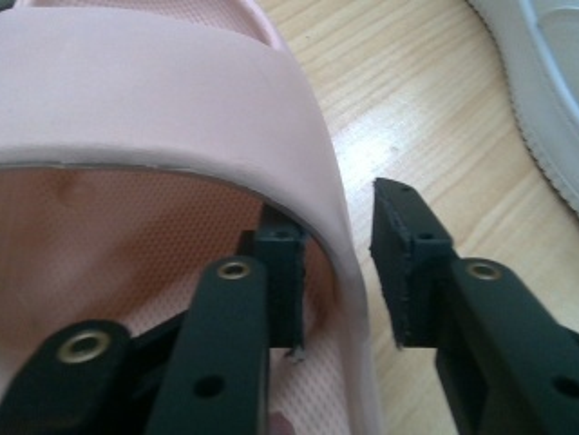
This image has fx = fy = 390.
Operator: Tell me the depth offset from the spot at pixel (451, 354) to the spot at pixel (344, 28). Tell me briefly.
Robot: About 12 cm further away.
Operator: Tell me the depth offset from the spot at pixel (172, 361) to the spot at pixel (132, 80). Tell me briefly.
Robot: About 2 cm further away.
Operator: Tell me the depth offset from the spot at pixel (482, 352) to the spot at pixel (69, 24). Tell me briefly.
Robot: About 3 cm further away.
